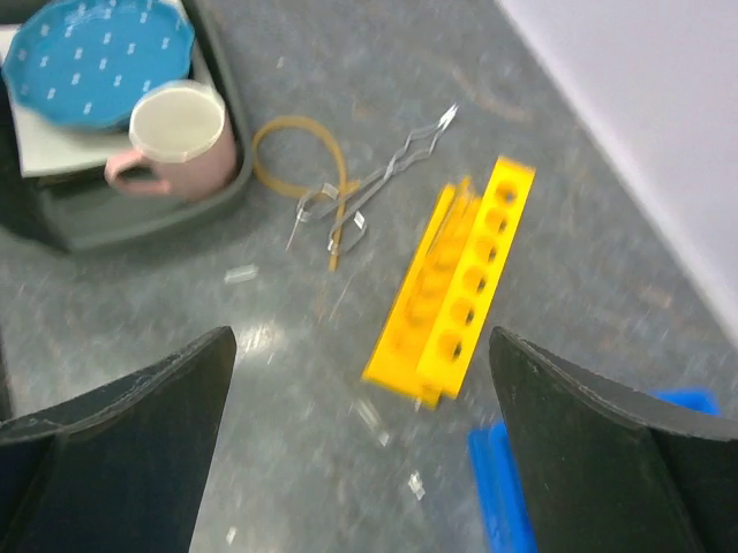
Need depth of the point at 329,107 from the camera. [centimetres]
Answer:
55.8cm
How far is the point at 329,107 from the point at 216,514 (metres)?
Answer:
0.460m
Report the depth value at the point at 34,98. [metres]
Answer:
0.469m
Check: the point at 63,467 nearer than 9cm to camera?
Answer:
yes
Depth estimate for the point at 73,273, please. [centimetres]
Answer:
46.4cm
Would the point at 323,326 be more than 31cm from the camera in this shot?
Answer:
yes
